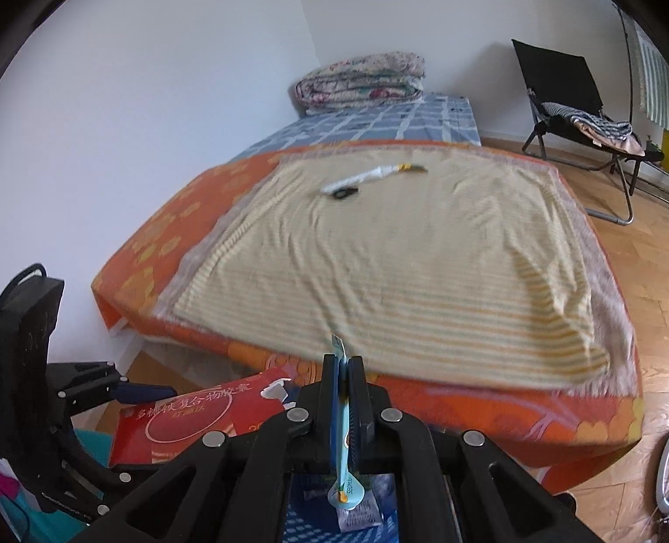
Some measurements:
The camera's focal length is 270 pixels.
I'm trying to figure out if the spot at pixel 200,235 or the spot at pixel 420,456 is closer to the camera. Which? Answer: The spot at pixel 420,456, by the look of it.
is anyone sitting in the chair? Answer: no, nobody is
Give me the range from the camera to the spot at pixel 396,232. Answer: The camera is 33.7 cm from the spot at pixel 396,232.
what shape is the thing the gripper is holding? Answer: It's long and thin, like a narrow stick.
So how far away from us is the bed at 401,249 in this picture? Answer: It's roughly 31.2 cm from the lens.
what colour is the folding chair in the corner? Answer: black
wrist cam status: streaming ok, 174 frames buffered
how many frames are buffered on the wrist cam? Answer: 174 frames
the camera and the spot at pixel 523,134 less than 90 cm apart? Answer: No.
